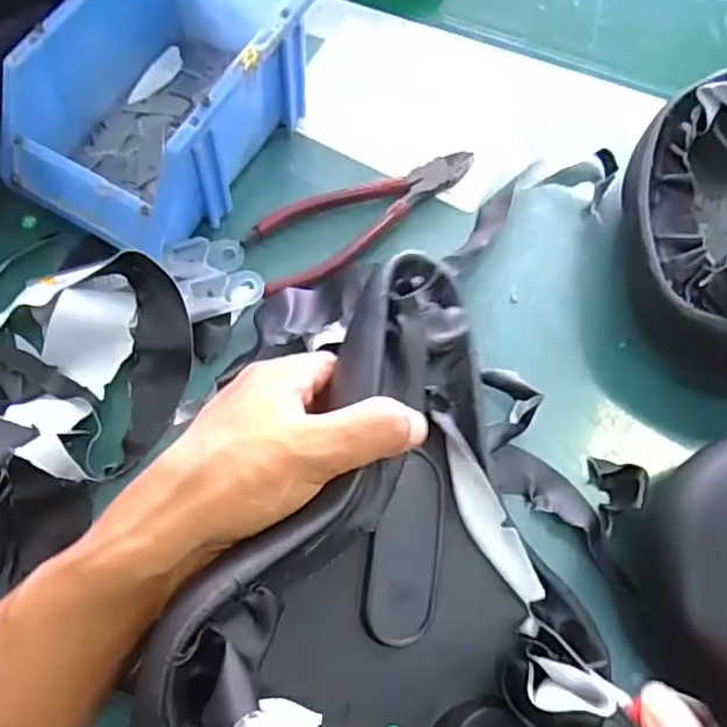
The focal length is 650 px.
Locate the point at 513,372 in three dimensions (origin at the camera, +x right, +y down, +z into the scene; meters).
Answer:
(0.081, 0.007, 0.367)

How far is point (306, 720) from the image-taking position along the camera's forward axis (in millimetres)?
190

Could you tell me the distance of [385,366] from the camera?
0.265 m

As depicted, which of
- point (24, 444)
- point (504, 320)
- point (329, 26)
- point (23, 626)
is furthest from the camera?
point (329, 26)

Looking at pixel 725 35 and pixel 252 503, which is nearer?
pixel 252 503

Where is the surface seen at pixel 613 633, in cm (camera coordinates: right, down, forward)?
(12.3, 13.5, 32.1)

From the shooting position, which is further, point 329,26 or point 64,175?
point 329,26

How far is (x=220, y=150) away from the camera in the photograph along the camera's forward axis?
14.71 inches

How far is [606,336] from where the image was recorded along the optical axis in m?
0.387

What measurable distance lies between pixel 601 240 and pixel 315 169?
0.611 ft

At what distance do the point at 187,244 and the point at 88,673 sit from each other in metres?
0.260

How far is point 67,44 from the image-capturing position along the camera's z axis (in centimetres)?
38.5

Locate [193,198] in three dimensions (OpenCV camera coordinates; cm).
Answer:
(-10.0, -9.4, 38.0)

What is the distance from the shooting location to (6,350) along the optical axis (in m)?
0.354

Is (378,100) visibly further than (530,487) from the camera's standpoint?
Yes

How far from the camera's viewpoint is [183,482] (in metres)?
0.212

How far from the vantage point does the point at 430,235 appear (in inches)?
16.30

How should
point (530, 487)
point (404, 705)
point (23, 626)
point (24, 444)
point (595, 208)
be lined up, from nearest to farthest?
point (23, 626), point (404, 705), point (24, 444), point (530, 487), point (595, 208)

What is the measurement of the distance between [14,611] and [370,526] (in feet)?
0.424

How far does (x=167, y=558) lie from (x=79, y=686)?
0.199 ft

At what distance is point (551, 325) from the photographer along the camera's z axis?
0.392 meters

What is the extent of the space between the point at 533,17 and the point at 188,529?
46.6cm

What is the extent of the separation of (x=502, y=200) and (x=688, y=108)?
103mm
